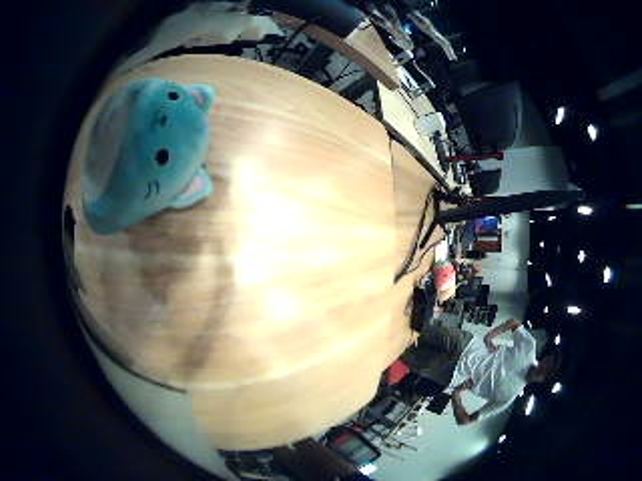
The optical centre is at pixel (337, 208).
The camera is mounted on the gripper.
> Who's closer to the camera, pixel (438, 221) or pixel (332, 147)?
pixel (332, 147)
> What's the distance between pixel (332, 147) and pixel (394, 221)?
186 mm
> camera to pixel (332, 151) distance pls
206 mm
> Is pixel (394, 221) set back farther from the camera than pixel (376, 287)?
yep
